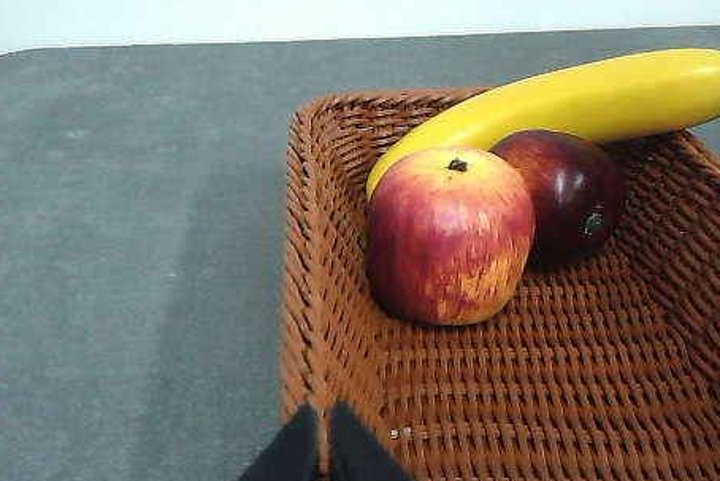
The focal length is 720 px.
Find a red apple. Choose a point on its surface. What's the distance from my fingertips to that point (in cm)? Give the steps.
Where the fingertips would meet: pixel (330, 424), depth ~ 12.3 cm
Red apple: pixel (451, 215), depth ~ 27.7 cm
Ahead = object depth - fingertip depth = 27.7 - 12.3 = 15.4 cm
Right of the fingertips ~ 4.8 cm
Down from the fingertips ~ -4.4 cm
Straight-line distance = sqrt(ahead**2 + right**2 + down**2) = sqrt(15.4**2 + 4.8**2 + (-4.4)**2) = 16.7 cm
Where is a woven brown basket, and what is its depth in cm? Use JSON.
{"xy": [620, 429], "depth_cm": 26.8}
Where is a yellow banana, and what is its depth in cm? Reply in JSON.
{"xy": [658, 91], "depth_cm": 33.4}
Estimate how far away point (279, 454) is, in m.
0.102
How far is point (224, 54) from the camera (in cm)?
67.9
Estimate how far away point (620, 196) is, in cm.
33.6
